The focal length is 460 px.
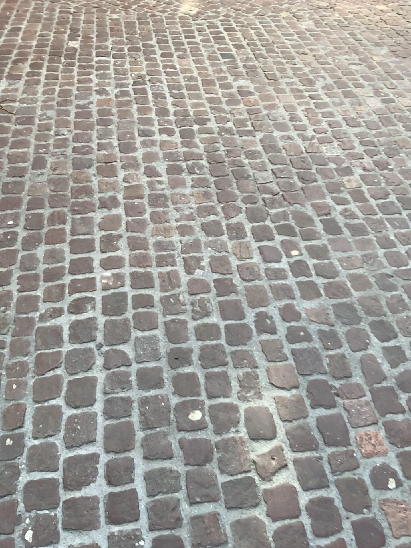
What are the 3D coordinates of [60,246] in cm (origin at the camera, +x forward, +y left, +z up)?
(184, 59, 11)

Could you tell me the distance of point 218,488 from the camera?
1.27 m

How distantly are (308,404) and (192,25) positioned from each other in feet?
10.2

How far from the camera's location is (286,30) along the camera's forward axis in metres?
3.57

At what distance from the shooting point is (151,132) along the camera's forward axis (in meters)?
2.42

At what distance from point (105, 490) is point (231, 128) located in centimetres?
192

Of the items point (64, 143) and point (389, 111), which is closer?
point (64, 143)

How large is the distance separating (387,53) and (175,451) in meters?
3.25

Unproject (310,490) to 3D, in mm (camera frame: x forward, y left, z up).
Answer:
(1283, -292, -610)

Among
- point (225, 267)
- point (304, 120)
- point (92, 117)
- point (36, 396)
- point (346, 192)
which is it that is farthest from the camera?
point (304, 120)

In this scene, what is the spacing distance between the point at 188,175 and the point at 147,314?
835 mm

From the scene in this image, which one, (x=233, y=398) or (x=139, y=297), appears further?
(x=139, y=297)

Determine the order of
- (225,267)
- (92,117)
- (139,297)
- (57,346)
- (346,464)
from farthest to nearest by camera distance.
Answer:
(92,117), (225,267), (139,297), (57,346), (346,464)

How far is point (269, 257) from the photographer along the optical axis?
188 cm

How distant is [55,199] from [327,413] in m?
1.42

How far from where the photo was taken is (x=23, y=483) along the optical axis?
1.27m

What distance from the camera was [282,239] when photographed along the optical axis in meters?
1.96

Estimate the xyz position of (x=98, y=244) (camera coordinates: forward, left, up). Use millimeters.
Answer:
(1859, 438, 116)

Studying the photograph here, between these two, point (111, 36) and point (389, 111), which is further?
point (111, 36)

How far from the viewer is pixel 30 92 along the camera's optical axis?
261 cm

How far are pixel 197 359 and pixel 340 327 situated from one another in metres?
0.54

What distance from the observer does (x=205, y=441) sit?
136 cm

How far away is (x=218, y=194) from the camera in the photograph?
6.95ft
